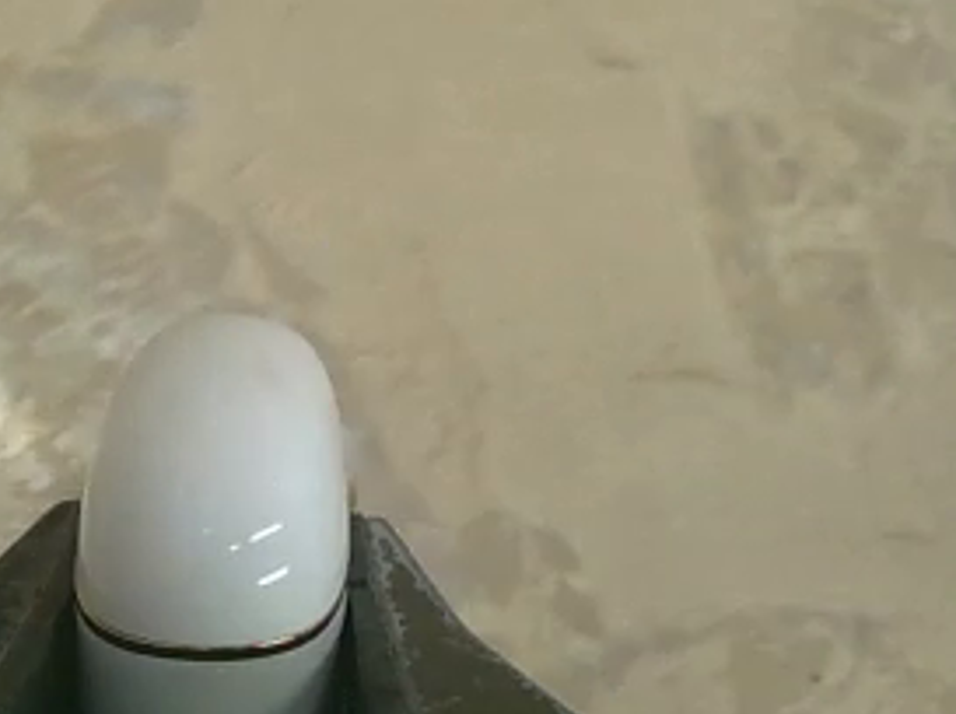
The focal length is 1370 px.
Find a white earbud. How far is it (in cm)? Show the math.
Pixel: (215, 530)
Edges: (78, 596), (341, 596)
Apparent size = 341 − 78 = 263 px
Actual size ≈ 2.2 cm
Depth = focal length × actual size ÷ apparent size = 1370 × 2.2 ÷ 263 = 11.5 cm
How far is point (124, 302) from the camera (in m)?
0.233
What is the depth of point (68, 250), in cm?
23.0
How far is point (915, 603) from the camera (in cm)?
35.4
